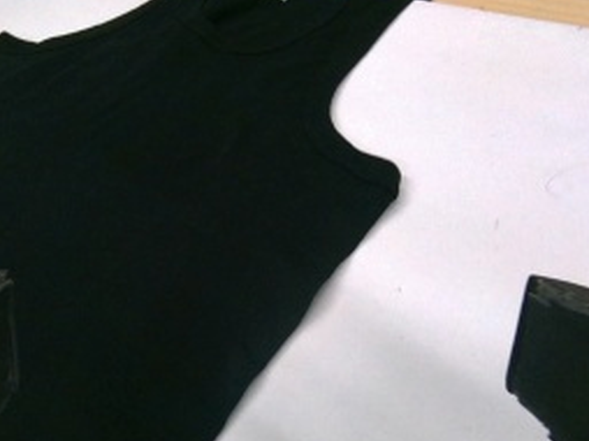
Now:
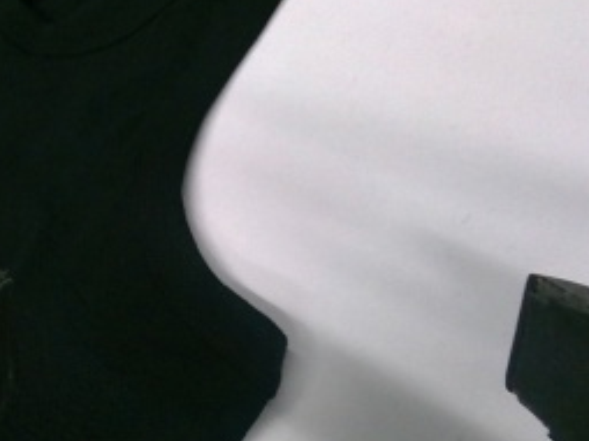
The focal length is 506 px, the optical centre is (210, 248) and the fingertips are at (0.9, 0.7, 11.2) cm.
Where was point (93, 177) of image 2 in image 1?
[270, 110]
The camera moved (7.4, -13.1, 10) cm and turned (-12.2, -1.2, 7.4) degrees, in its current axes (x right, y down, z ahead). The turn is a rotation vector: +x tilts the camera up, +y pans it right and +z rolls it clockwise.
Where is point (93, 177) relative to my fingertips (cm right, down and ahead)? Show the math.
Match in image 1: (270, 110)
Lens distortion: small
With the camera's turn undone = (270, 110) rotated by (12.2, 1.2, -7.4) degrees = (259, -23)
Disparity in y = -23 - 177 = -200 px
Pixels from centre = -23 - 248 = -271 px
Depth = (focal length * move down - pixels from centre * move ahead) / disparity = (506 * (-13.1) - (-271) * 10) / (-200) = (-6628.6 - (-2710)) / (-200) = -3918.6 / (-200) = 19.6 cm
Right of the camera = (x - centre x) * depth / focal length = (93 - 210) * 19.6 / 506 = -4.5 cm
Down from the camera = (y - centre y) * depth / focal length = (177 - 248) * 19.6 / 506 = -2.8 cm
From the fingertips = (right, down, depth) - fingertips = (-4.5, -2.8, 19.6) - (0.9, 0.7, 11.2) = (-5.4, -3.5, 8.4) cm
If I closed now, would that point be between the fingertips? no
